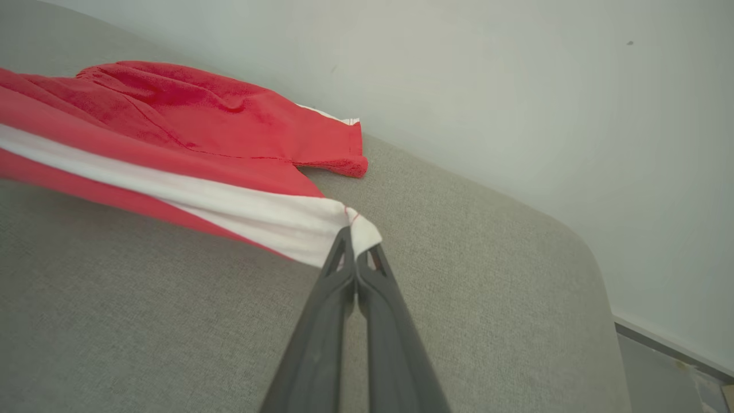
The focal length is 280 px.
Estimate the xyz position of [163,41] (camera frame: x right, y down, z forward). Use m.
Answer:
(-0.441, -0.398, 0.573)

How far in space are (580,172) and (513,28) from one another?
0.839ft

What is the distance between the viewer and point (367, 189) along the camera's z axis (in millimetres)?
352

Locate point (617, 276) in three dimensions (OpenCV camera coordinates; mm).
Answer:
(511, 100, 565)

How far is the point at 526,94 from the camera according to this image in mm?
420

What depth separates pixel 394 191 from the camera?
0.36 meters

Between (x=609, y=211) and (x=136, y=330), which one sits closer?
(x=136, y=330)

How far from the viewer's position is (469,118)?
471mm

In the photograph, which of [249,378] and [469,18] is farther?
[469,18]

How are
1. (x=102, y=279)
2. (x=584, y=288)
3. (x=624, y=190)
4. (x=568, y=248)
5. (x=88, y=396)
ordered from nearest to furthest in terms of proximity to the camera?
(x=88, y=396), (x=102, y=279), (x=584, y=288), (x=568, y=248), (x=624, y=190)

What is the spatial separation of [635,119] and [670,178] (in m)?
0.12

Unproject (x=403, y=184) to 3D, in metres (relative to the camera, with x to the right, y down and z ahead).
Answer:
(0.046, -0.059, 0.380)

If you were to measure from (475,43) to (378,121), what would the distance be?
20.1 cm

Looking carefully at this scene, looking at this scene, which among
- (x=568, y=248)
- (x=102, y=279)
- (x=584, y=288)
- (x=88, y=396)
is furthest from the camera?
(x=568, y=248)

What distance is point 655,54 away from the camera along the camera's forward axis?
0.33 m

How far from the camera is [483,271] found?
32.3 centimetres

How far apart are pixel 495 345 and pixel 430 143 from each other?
1.222 feet

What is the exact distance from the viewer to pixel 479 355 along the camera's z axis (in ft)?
0.85

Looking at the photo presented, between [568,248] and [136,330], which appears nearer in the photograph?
[136,330]

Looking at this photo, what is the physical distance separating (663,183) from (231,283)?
0.62 m

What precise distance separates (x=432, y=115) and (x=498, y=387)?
0.42 m

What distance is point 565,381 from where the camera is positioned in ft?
0.89

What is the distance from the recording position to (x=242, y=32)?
51.0cm
